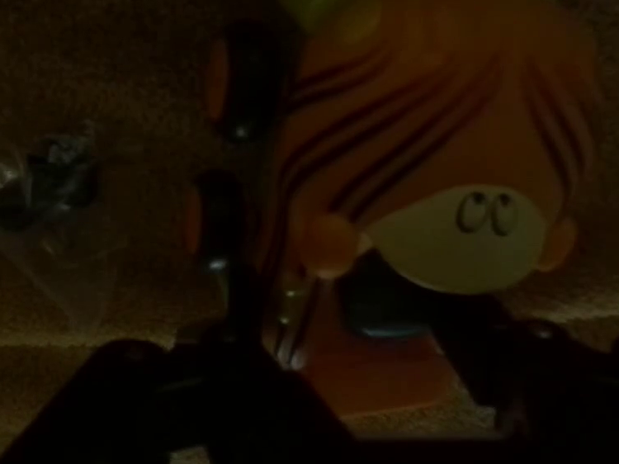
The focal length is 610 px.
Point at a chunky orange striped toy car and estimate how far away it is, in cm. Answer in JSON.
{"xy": [436, 98], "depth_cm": 12.1}
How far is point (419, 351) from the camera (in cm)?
15.3
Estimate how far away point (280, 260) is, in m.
0.139
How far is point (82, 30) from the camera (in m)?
0.163
